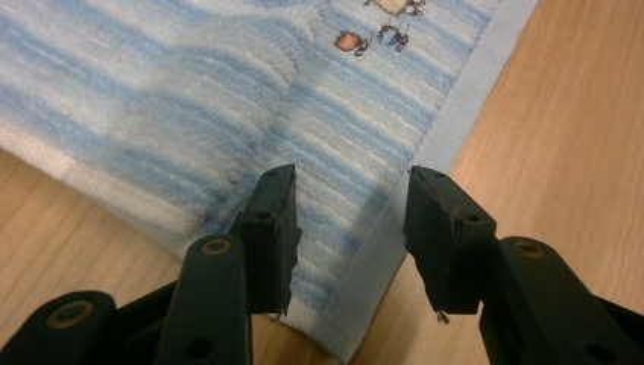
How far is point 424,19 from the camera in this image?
0.140 metres

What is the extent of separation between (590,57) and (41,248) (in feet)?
0.727

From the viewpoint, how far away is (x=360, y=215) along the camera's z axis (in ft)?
0.379

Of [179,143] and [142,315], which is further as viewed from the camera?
[179,143]

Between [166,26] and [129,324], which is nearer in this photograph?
[129,324]

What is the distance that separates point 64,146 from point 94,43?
4.2 centimetres

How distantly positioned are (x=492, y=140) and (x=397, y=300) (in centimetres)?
7.1

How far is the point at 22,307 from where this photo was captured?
9.9 cm

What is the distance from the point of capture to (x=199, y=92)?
119mm

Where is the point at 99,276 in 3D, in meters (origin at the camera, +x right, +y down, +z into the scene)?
(-0.071, 0.030, 0.104)

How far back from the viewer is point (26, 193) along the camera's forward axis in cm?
10.9

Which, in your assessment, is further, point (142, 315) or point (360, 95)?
point (360, 95)

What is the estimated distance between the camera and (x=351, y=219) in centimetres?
11.5

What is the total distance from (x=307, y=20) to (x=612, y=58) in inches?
5.22

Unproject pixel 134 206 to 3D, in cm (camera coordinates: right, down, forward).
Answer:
(-6.2, 0.8, 10.8)

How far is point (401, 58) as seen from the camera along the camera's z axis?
0.438 feet

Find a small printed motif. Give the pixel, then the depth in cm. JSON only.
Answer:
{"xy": [389, 37], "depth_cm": 13.6}

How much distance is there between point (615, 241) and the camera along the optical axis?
0.119 meters
